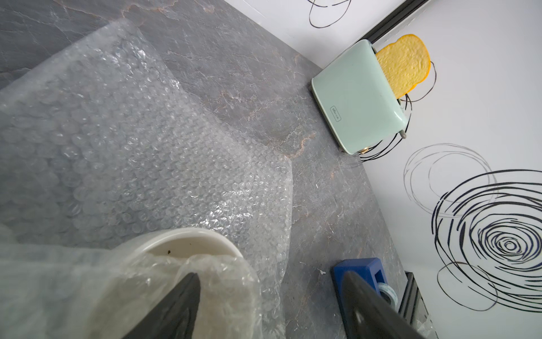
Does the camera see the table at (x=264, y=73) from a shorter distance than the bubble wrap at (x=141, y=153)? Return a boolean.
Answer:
false
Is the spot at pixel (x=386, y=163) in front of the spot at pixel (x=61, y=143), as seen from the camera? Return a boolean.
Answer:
false
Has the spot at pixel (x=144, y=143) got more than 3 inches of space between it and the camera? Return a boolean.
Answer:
true
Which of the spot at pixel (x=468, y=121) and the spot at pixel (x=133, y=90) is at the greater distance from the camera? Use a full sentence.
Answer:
As for the spot at pixel (x=468, y=121) and the spot at pixel (x=133, y=90), the farther away is the spot at pixel (x=468, y=121).
